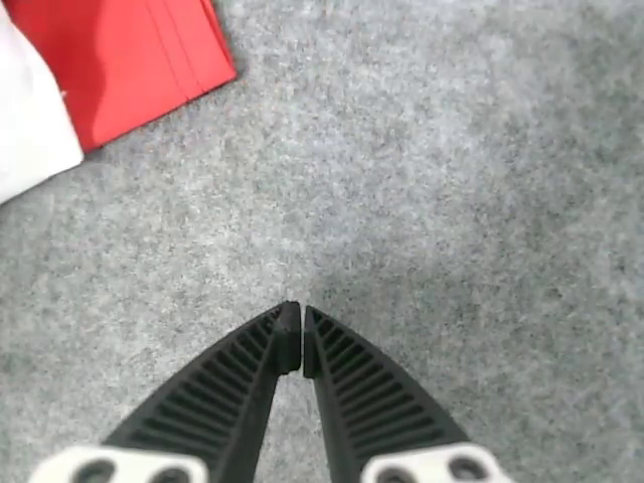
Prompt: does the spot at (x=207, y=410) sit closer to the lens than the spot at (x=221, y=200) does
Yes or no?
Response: yes

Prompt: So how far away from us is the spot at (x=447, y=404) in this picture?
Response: about 132 millimeters

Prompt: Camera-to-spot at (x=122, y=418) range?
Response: about 142 millimeters

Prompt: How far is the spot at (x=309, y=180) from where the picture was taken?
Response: about 143 millimeters

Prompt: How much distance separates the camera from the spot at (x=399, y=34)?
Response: about 144 millimeters

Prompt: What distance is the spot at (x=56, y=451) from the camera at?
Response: about 143 millimeters

